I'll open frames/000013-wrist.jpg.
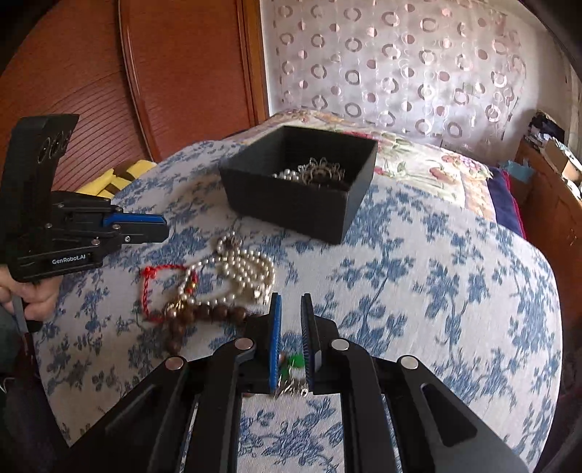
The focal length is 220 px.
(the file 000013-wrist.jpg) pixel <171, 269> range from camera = 190 mm.
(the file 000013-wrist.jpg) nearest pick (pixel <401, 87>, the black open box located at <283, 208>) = The black open box located at <283, 208>.
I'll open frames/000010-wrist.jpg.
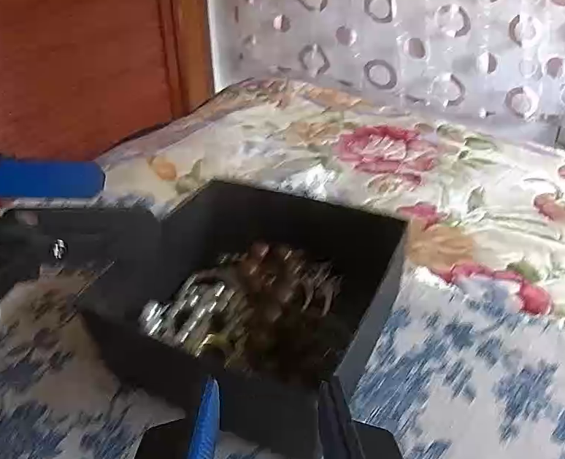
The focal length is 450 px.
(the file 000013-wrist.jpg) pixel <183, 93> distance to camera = 766 mm.
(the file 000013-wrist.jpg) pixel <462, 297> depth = 147 mm.
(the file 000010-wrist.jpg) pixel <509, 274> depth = 688 mm.
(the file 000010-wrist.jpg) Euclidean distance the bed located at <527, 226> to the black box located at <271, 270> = 761 mm.
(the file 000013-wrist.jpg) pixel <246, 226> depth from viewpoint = 221 mm.
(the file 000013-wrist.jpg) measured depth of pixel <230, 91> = 1002 mm.
